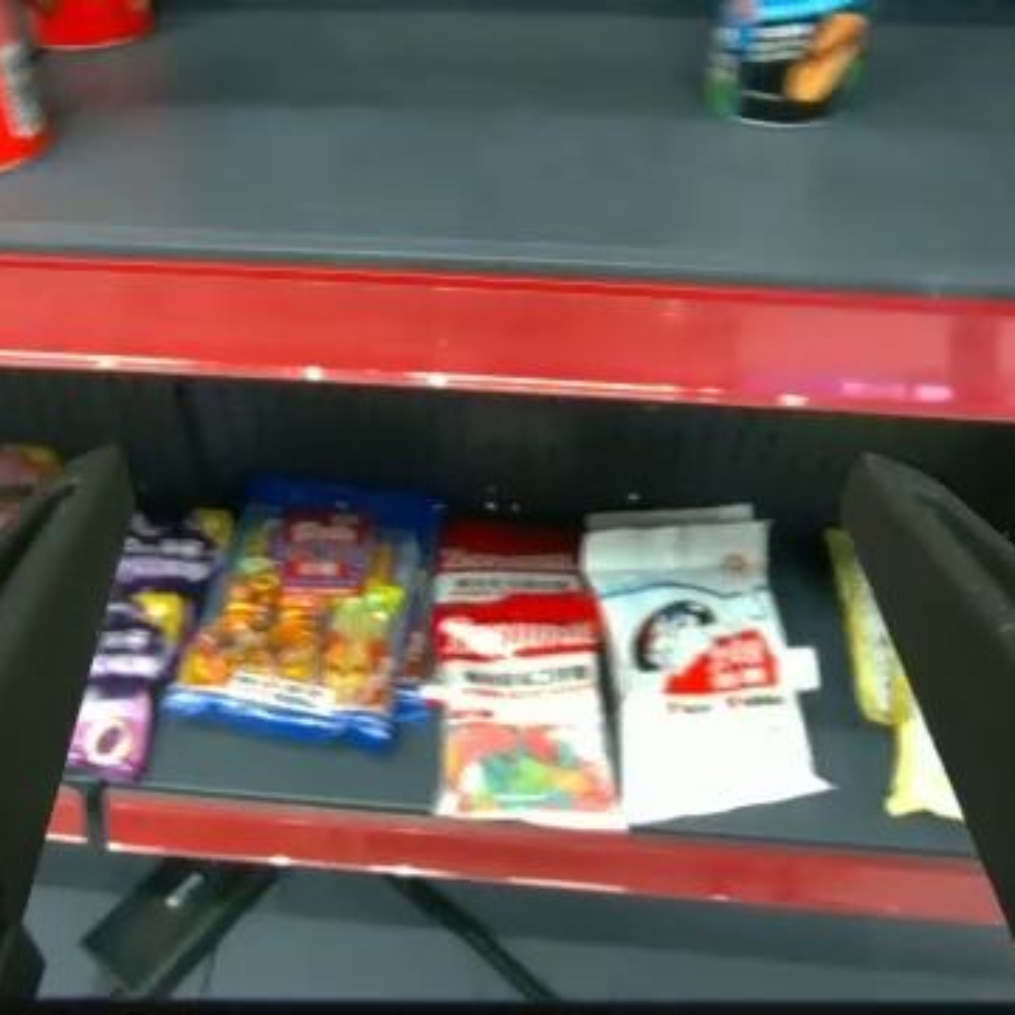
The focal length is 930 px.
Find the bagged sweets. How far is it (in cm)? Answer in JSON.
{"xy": [624, 692], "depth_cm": 65.5}
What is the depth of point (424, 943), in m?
0.948
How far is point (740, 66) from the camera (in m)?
0.412
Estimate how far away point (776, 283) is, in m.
0.318
